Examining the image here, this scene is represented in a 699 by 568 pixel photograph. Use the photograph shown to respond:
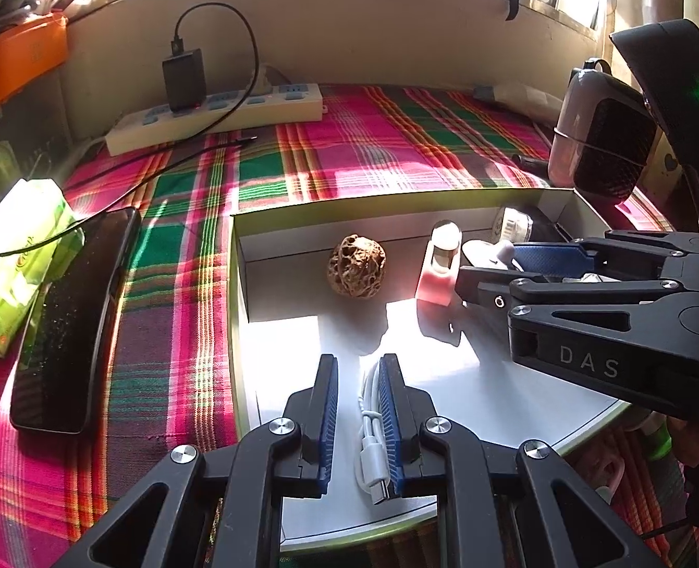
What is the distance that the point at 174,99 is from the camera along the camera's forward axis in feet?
0.888

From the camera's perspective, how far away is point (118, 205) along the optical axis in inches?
8.38

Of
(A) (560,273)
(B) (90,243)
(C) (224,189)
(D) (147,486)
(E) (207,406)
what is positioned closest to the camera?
(D) (147,486)

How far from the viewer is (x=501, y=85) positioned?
15.57 inches

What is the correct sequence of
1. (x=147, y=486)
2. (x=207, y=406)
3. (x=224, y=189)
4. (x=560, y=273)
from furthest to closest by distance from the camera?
(x=224, y=189) → (x=560, y=273) → (x=207, y=406) → (x=147, y=486)

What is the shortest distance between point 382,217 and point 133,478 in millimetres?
184

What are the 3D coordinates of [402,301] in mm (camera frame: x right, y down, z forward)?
(27, 9, 164)

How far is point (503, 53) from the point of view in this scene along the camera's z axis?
0.392 meters

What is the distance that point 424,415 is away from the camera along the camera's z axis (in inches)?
3.32

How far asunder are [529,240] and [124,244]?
0.264m

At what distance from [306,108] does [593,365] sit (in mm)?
328

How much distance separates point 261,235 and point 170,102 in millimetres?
255

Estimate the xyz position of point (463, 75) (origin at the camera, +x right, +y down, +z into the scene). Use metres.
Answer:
(0.185, -0.343, 0.422)

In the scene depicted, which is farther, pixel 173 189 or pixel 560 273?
pixel 173 189

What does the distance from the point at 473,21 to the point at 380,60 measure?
0.566ft

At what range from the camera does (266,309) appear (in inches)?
6.15

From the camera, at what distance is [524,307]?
3.72 inches

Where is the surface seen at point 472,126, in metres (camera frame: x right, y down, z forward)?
(0.152, -0.196, 0.344)

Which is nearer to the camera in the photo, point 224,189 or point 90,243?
point 90,243

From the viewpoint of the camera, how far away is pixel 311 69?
1.260 ft

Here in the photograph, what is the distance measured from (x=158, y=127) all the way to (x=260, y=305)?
0.873ft

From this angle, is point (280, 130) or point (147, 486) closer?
point (147, 486)

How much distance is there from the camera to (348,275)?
0.148 meters
